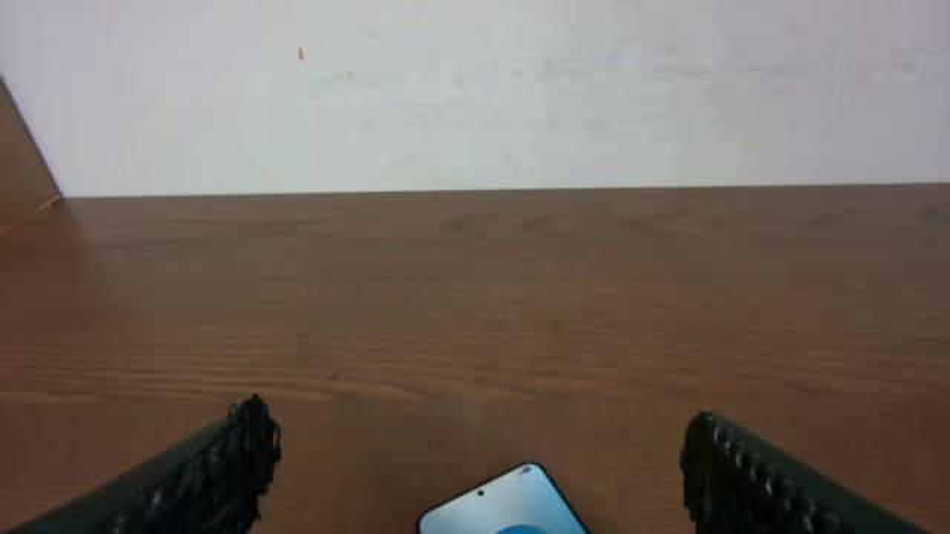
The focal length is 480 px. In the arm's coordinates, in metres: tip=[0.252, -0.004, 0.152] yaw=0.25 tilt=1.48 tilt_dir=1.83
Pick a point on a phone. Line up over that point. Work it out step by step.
Phone: at (515, 505)
Going straight down, the gripper lands: below the image
Offset right in the image ≈ 0.016 m
Offset up in the image ≈ 0.085 m
Image right, in the arm's axes = (cos(yaw), sin(yaw)) = (cos(0.25), sin(0.25)) = (0.969, 0.247)
Image up, in the arm's axes = (-sin(yaw), cos(yaw)) = (-0.247, 0.969)
Move = offset right × image right + offset up × image up = 0.016 × (0.969, 0.247) + 0.085 × (-0.247, 0.969) = (-0.005, 0.086) m
Goal = tip + move = (0.252, -0.004) + (-0.005, 0.086) = (0.247, 0.082) m
Distance to move = √((-0.005)² + 0.086²) = 0.086 m
Lined up to begin with (within 0.02 m)? 0.086 ≥ 0.02, so no
